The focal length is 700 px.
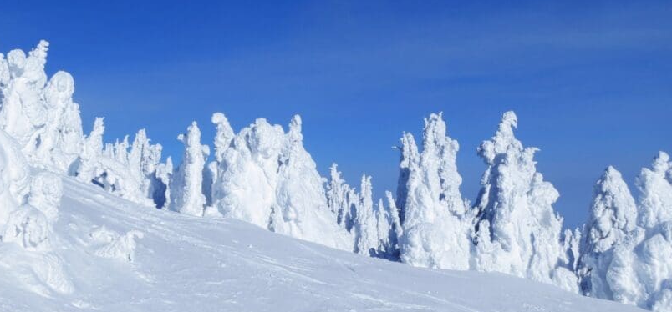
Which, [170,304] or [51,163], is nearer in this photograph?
[170,304]

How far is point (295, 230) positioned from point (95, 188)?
11850 millimetres

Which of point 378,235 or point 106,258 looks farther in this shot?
point 378,235

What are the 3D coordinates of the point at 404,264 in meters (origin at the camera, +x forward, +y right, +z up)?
(34.80, 3.44, -5.45)

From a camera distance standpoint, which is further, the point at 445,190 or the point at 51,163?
the point at 445,190

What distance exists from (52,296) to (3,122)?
23525 millimetres

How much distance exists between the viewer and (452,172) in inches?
2024

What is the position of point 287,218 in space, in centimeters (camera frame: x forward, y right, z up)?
(4129, -285, -369)

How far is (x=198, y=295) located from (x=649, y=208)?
2895cm

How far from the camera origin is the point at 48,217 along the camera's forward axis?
76.4ft

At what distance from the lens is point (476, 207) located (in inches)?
1854

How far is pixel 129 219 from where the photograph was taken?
30536 millimetres

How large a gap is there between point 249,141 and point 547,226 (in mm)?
19753

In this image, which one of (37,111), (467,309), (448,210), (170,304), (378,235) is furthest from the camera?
(378,235)

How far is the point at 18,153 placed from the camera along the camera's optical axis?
2410cm

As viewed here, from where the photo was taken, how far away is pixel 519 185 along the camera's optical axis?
4419cm

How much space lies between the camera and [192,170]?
144 ft

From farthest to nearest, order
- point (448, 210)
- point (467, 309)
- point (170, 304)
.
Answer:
point (448, 210) → point (467, 309) → point (170, 304)

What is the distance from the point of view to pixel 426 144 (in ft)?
164

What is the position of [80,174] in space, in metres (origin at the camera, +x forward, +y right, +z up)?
(43.79, -16.03, -1.18)

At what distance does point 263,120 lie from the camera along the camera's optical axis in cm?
4173

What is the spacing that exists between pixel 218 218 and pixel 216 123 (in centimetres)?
1067

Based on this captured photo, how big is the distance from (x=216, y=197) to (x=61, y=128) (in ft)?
50.3
